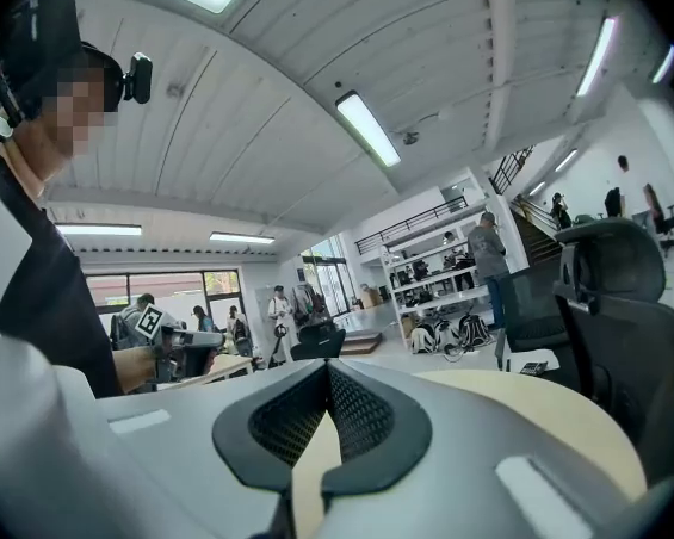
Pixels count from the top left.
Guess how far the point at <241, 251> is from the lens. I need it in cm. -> Around 426 centimetres.
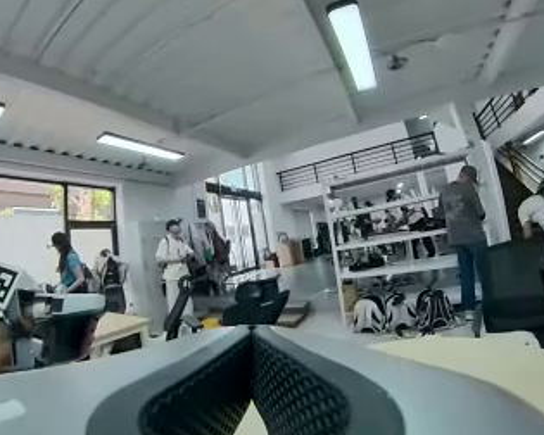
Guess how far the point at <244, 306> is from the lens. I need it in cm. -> Around 156 centimetres.
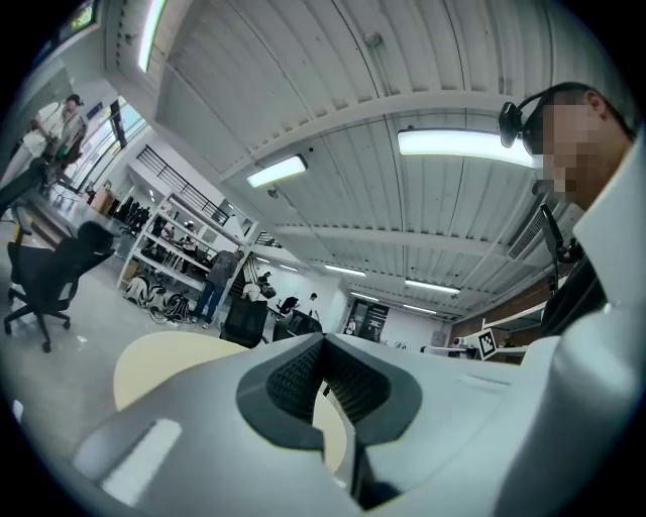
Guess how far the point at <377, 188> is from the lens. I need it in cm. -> Around 186 centimetres.
